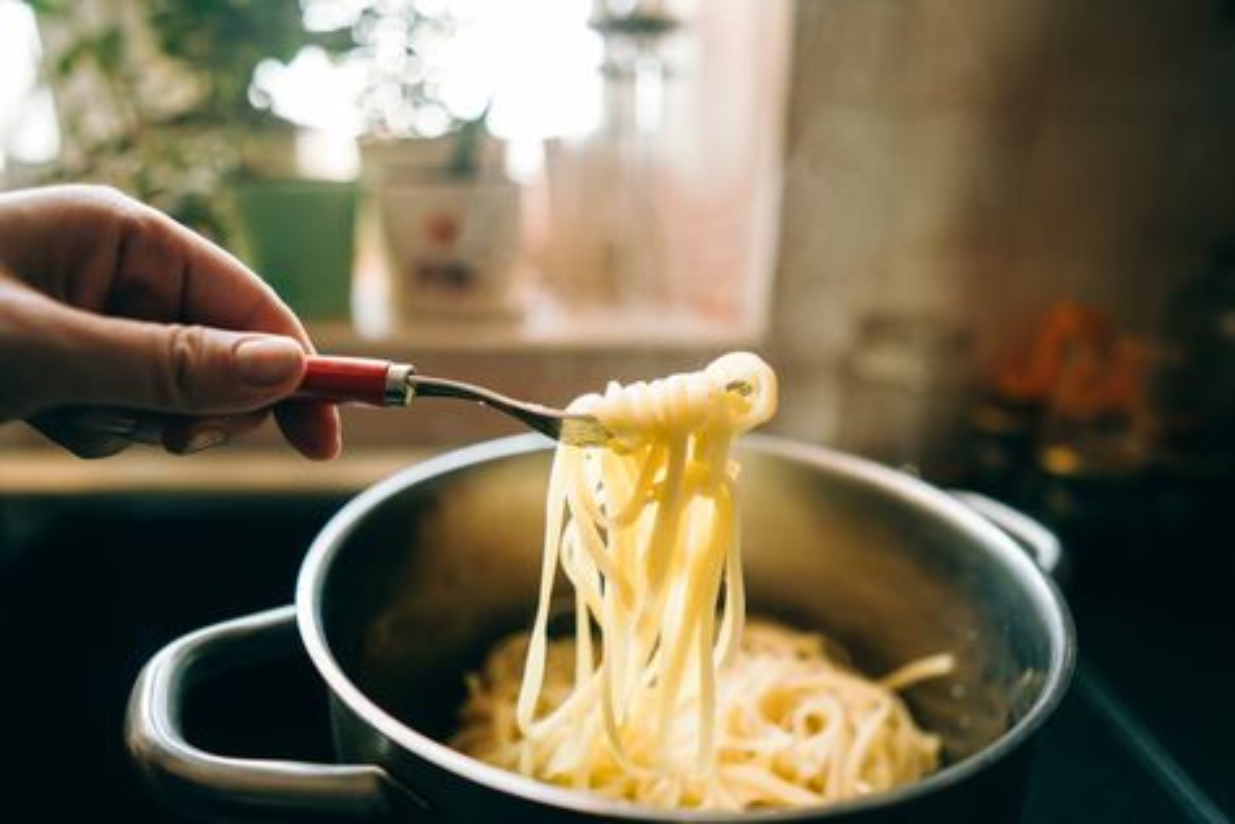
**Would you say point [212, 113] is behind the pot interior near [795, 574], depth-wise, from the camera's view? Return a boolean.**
True

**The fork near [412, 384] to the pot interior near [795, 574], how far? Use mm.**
It comes to 190 mm.

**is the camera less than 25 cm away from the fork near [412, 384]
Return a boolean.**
False

